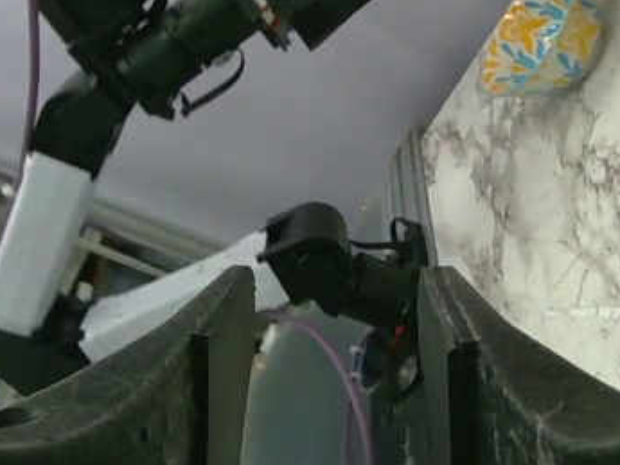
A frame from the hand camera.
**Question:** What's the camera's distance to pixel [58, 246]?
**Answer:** Approximately 0.623 m

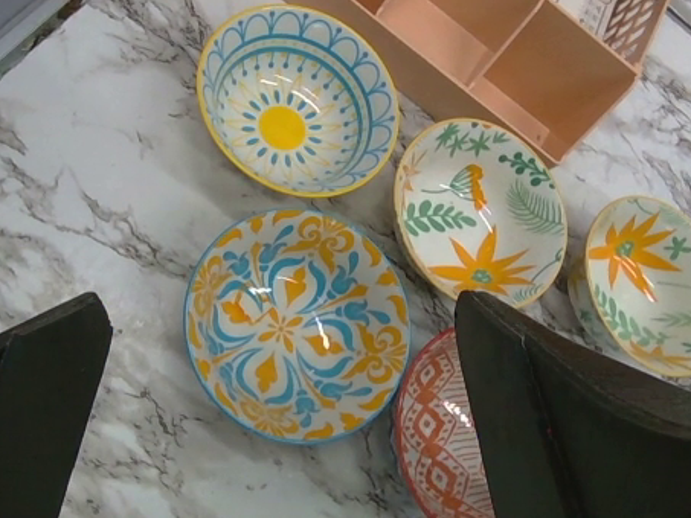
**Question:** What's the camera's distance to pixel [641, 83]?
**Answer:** Approximately 0.535 m

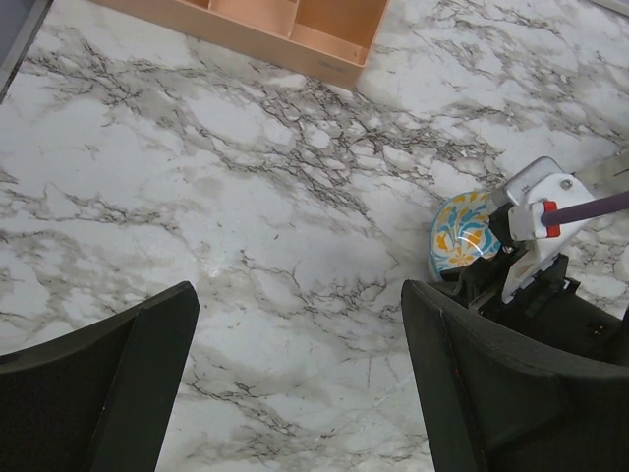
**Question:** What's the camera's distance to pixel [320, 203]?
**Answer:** Approximately 0.395 m

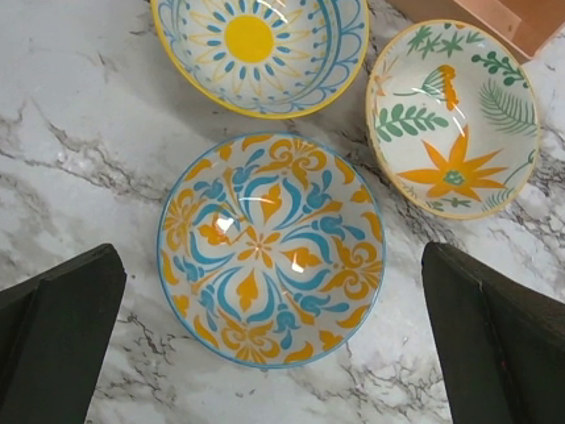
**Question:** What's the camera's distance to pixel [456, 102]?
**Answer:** Approximately 0.352 m

